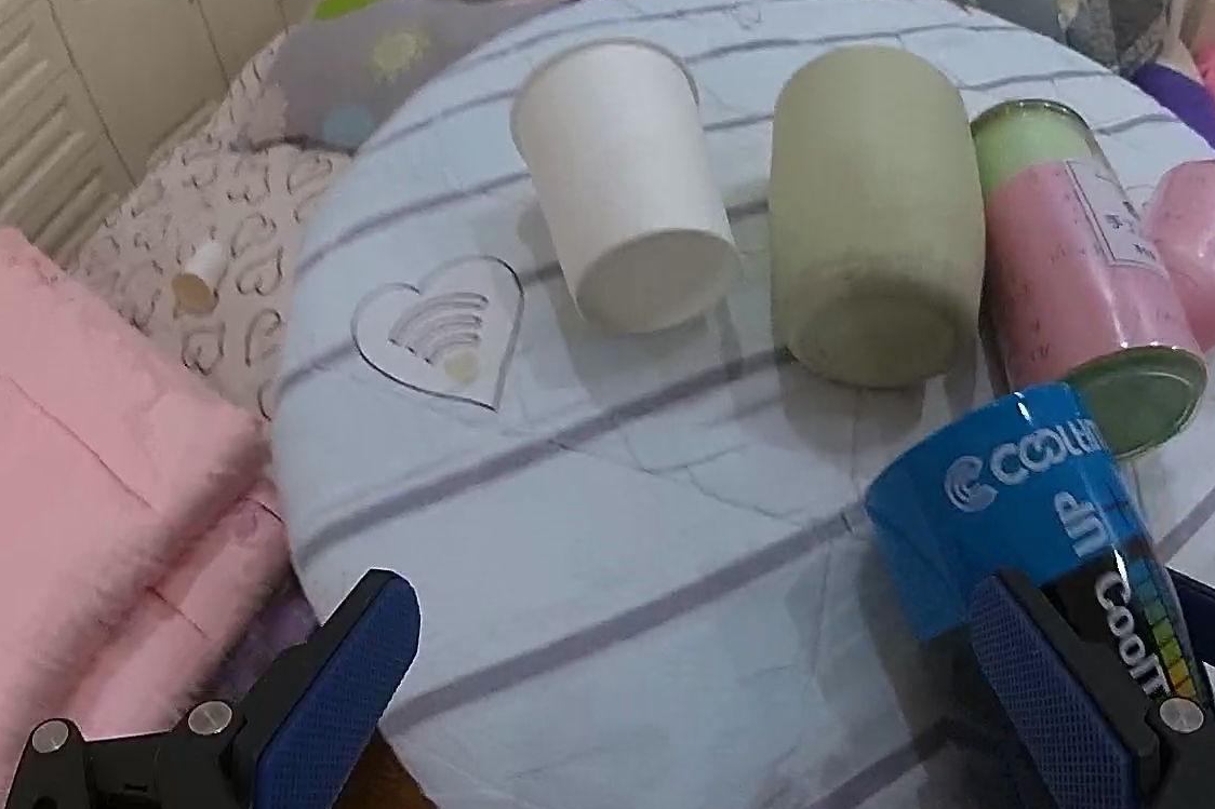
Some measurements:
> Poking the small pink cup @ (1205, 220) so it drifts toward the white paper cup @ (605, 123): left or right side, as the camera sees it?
right
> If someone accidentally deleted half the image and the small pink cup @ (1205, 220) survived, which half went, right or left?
left
